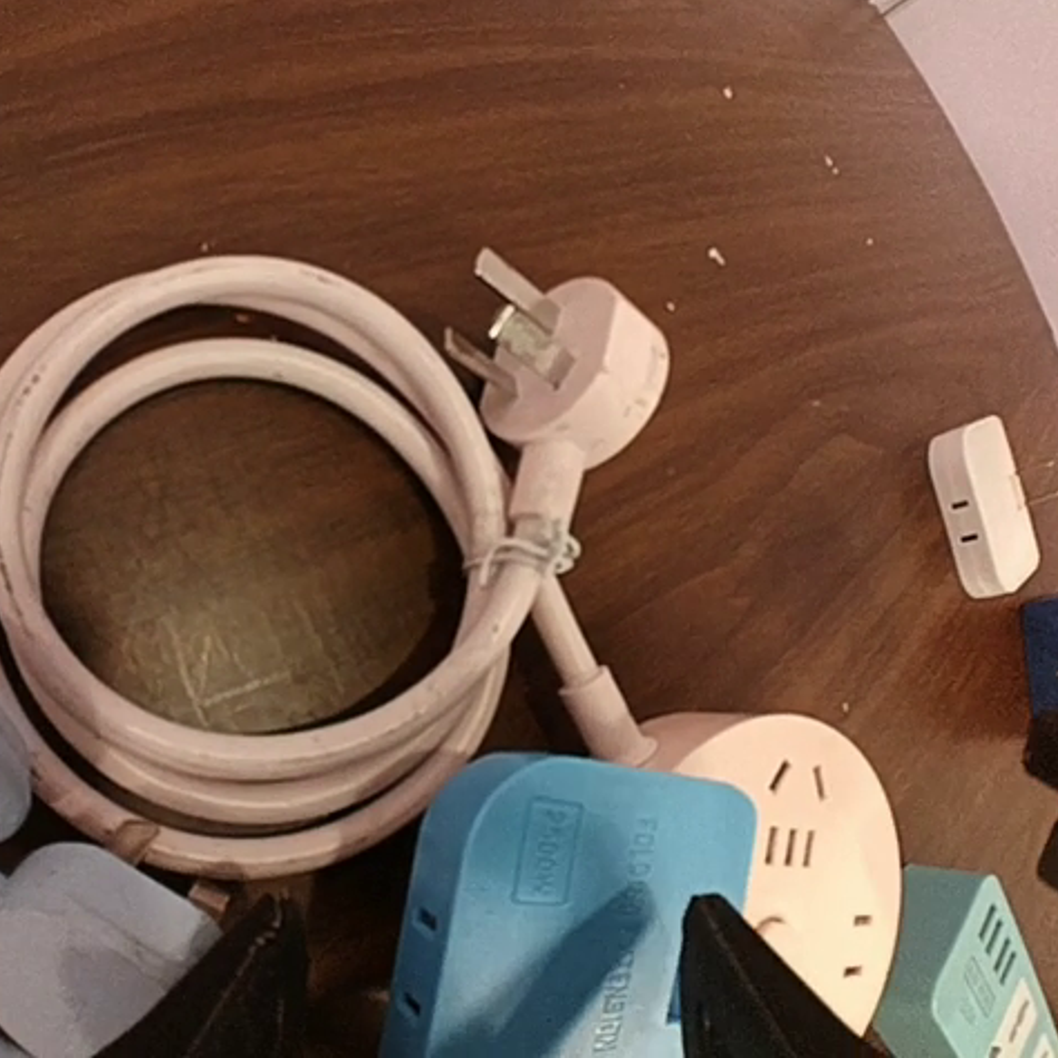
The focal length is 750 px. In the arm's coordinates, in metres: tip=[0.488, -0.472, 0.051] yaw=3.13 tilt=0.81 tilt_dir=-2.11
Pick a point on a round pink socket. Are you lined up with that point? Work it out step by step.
Round pink socket: pixel (802, 835)
Going straight down, the gripper lands at: (493, 934)
Error right in the image: about 0.079 m
Error up in the image: about 0.005 m
Image right, in the arm's axes = (cos(yaw), sin(yaw)) = (cos(3.13), sin(3.13)) = (-1.000, 0.012)
Image up, in the arm's axes = (-sin(yaw), cos(yaw)) = (-0.012, -1.000)
Move = error right * image right + error up * image up = 0.079 * (-1.000, 0.012) + 0.005 * (-0.012, -1.000) = (-0.079, -0.004) m
New position = tip + move = (0.488, -0.472) + (-0.079, -0.004) = (0.409, -0.476) m
Length of the move = sqrt((-0.079)^2 + (-0.004)^2) = 0.079 m
Lined up (within 0.02 m)? 0.079 >= 0.02, so no
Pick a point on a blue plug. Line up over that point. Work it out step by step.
Blue plug: pixel (565, 902)
Going straight down, the gripper lands at: (493, 934)
Error right in the image: about 0.008 m
Error up in the image: about 0.004 m
Image right, in the arm's axes = (cos(yaw), sin(yaw)) = (cos(3.13), sin(3.13)) = (-1.000, 0.012)
Image up, in the arm's axes = (-sin(yaw), cos(yaw)) = (-0.012, -1.000)
Move = error right * image right + error up * image up = 0.008 * (-1.000, 0.012) + 0.004 * (-0.012, -1.000) = (-0.008, -0.004) m
New position = tip + move = (0.488, -0.472) + (-0.008, -0.004) = (0.480, -0.476) m
Length of the move = sqrt((-0.008)^2 + (-0.004)^2) = 0.009 m
Lined up before the move (within 0.02 m)? 0.009 < 0.02, so yes
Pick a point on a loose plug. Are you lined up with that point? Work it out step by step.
Loose plug: pixel (579, 369)
Going straight down, the gripper lands at: (493, 934)
Error right in the image: about 0.019 m
Error up in the image: about 0.089 m
Image right, in the arm's axes = (cos(yaw), sin(yaw)) = (cos(3.13), sin(3.13)) = (-1.000, 0.012)
Image up, in the arm's axes = (-sin(yaw), cos(yaw)) = (-0.012, -1.000)
Move = error right * image right + error up * image up = 0.019 * (-1.000, 0.012) + 0.089 * (-0.012, -1.000) = (-0.020, -0.089) m
New position = tip + move = (0.488, -0.472) + (-0.020, -0.089) = (0.468, -0.561) m
Length of the move = sqrt((-0.020)^2 + (-0.089)^2) = 0.091 m
Lined up (within 0.02 m)? 0.091 >= 0.02, so no
